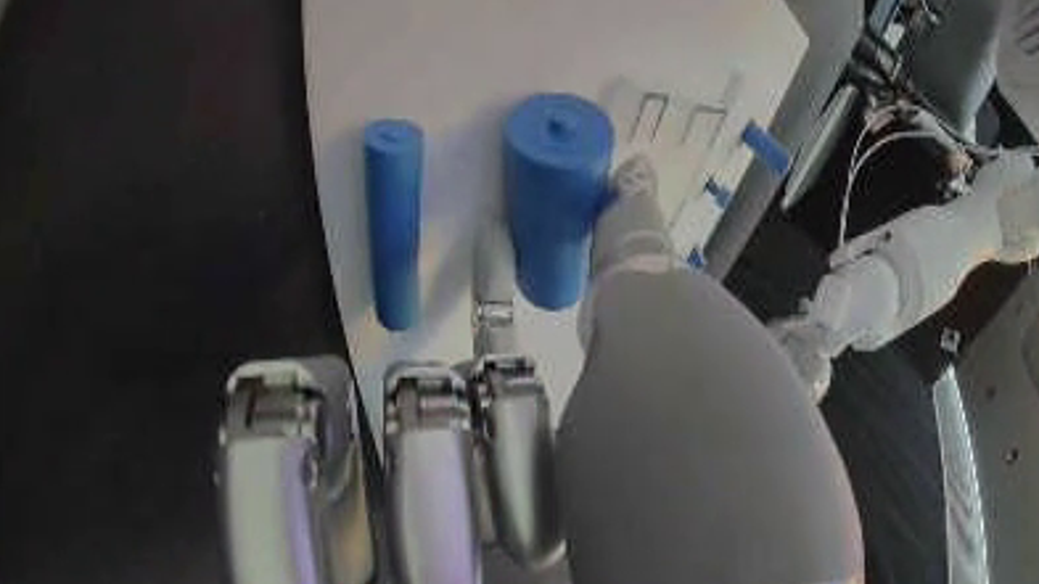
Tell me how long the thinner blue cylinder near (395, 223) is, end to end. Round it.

0.05 metres

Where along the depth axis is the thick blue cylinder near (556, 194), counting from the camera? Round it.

0.10 metres

